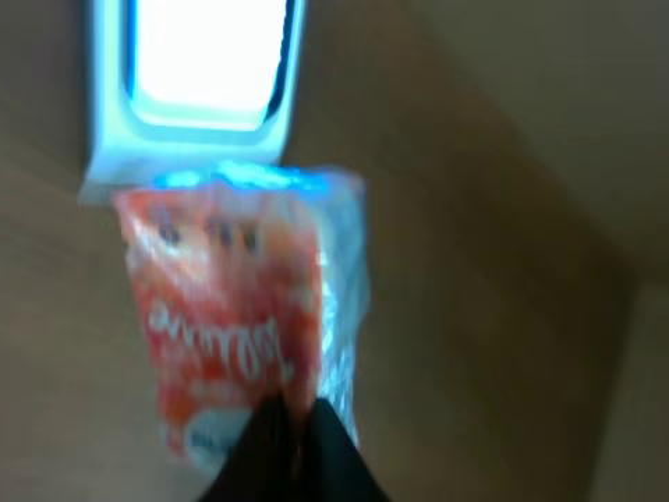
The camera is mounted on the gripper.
Of pixel <404, 64> and pixel <527, 329>, the one with the larger depth is pixel <527, 329>.
From the lens, pixel <137, 144> is about 0.184 m away.
The estimated depth of pixel <191, 342> from the camera is 0.095 m.
Pixel <170, 237> is at a depth of 0.088 m.
In camera coordinates, pixel <411, 287> has a depth of 0.381 m.
As the crow flies, pixel <527, 329> to pixel <360, 57> is 0.336 m.
The distance from the camera to pixel <360, 57> is 0.334 m.
